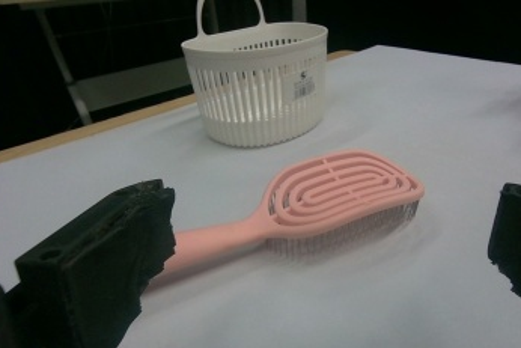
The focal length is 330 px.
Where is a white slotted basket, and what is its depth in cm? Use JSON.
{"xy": [256, 64], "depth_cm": 29.6}
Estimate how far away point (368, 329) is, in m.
0.175
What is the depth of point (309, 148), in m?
0.347
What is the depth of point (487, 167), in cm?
29.9
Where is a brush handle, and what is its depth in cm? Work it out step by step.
Location: (204, 244)
Edges: (207, 228), (217, 256)
Apparent size = sqrt((217 - 207)^2 + (256 - 228)^2) = 30 px
Physical size ≈ 1.9 cm
Distance = focal length * physical size / apparent size = 330 * 1.9 / 30 = 20.9 cm
